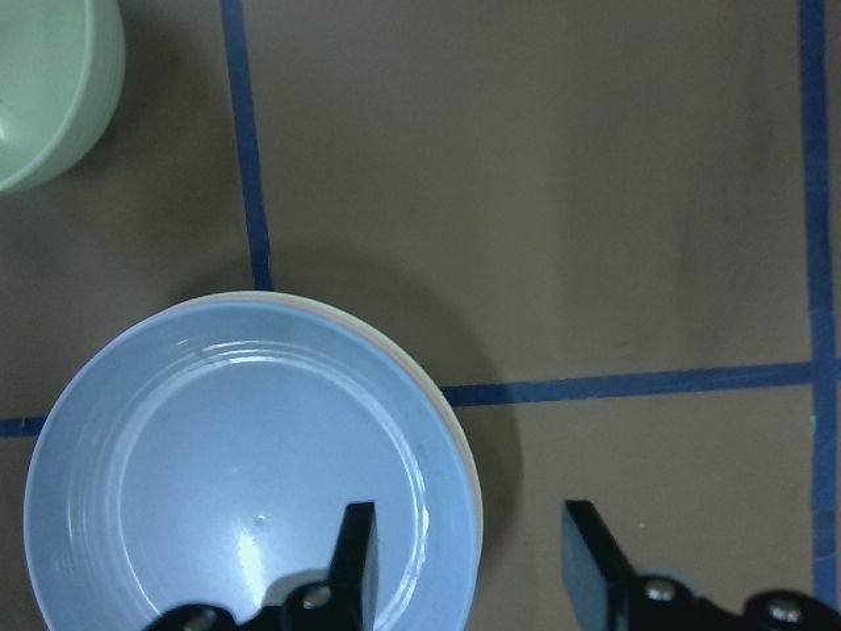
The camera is 30 cm above the tabletop.
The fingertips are 14 cm off the tabletop.
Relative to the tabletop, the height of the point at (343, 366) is 2 cm.
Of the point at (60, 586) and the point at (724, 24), the point at (724, 24) is lower.
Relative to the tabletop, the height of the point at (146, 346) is 3 cm.
